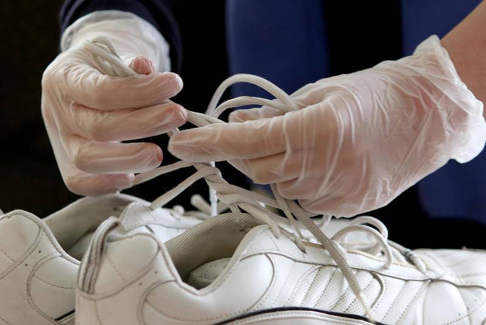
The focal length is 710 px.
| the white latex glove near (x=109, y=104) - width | 9.2 cm |
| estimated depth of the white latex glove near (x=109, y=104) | 42.2 cm |
